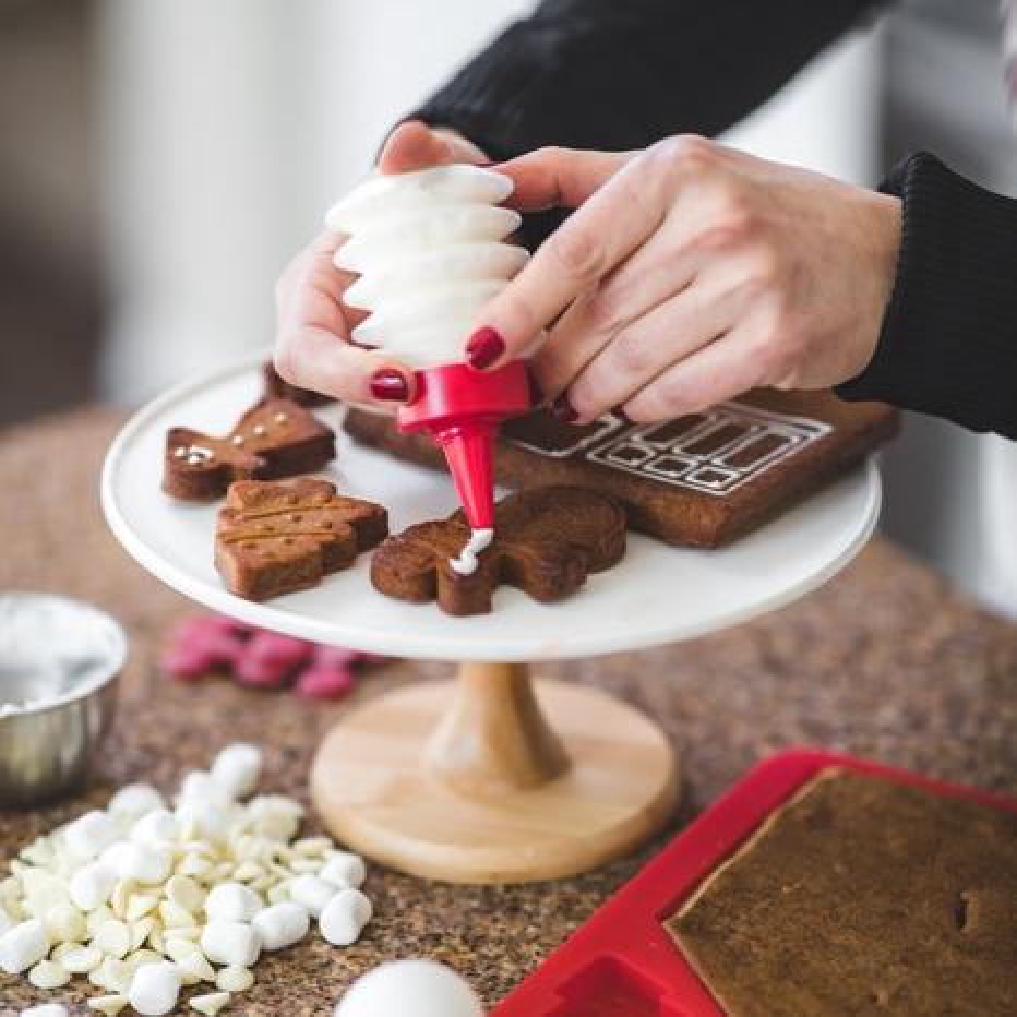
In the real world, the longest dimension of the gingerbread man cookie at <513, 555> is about 0.086 m.
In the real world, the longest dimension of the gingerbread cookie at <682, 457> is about 0.194 m.
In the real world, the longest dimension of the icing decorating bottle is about 0.129 m.
